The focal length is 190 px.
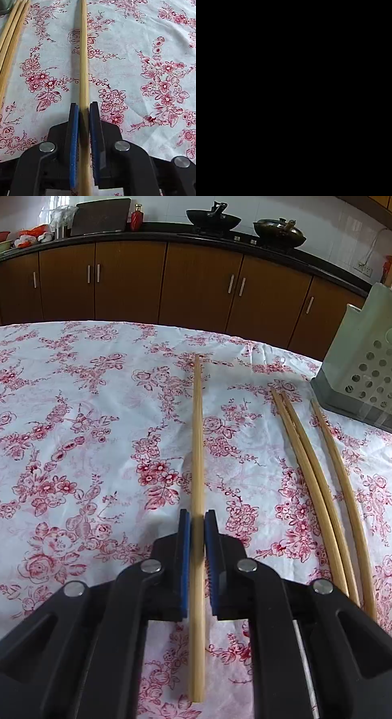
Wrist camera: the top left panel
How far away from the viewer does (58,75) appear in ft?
0.49

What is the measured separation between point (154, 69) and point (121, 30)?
54mm

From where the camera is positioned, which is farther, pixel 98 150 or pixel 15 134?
pixel 15 134

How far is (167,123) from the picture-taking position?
130 mm

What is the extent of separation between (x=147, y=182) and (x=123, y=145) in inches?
0.87

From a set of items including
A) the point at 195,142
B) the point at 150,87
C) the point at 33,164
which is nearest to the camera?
the point at 33,164

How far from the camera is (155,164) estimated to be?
75mm

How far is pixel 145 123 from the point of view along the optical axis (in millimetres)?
131

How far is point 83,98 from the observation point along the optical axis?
13.6 centimetres

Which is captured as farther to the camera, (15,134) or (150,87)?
(150,87)

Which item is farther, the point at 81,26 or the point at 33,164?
the point at 81,26

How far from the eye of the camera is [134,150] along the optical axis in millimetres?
77

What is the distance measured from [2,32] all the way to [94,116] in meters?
0.13

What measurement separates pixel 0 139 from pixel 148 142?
0.329 ft

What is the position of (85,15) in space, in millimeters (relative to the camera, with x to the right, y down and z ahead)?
(-12, -83, 184)

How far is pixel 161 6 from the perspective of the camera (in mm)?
205

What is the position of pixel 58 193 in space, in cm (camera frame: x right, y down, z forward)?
(-2.3, 6.0, 10.7)

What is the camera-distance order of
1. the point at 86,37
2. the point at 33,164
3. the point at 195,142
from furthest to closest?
the point at 86,37
the point at 195,142
the point at 33,164

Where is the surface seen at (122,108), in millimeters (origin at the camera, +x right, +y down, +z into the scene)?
(17, 8, 137)

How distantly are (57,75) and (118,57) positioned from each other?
53 mm

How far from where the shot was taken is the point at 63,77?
0.15 metres

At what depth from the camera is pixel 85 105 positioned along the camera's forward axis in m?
0.13

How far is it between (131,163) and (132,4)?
19.1cm
